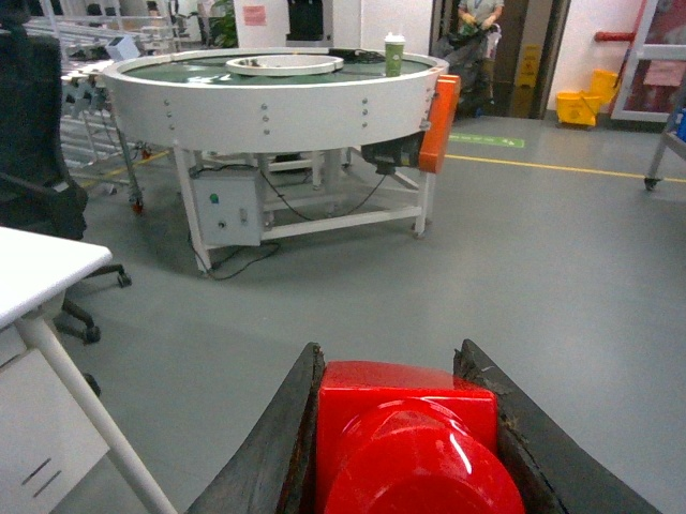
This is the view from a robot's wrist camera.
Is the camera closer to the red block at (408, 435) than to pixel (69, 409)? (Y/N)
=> Y
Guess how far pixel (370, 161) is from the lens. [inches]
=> 82.0 inches
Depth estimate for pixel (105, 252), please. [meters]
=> 0.688 meters
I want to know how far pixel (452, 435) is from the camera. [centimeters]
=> 6.3 centimeters
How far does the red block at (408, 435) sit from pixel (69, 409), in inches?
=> 35.9 inches
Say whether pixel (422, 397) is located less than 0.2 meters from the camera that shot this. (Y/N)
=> Y
